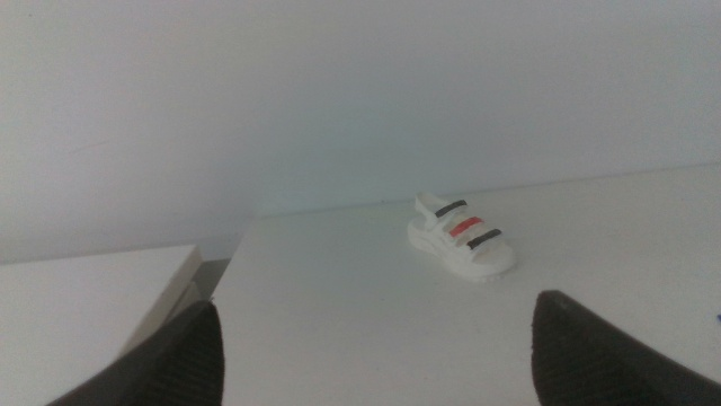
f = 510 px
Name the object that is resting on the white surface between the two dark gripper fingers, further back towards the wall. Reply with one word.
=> Shoe
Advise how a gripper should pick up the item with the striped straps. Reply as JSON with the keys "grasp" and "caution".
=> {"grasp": "close the fingers gently around the sides of the item", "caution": "avoid squeezing hard enough to deform it or pulling on the straps"}
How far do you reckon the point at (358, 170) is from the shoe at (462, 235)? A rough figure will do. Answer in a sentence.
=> The shoe at (462, 235) lies at a distance from the point at (358, 170) of about 21 centimetres.
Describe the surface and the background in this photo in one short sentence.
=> A plain, pale tabletop stands in front of a plain, pale wall.
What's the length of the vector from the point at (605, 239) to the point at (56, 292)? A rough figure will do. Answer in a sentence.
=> Measured in 3D, the distance from the point at (605, 239) to the point at (56, 292) is 59 centimetres.
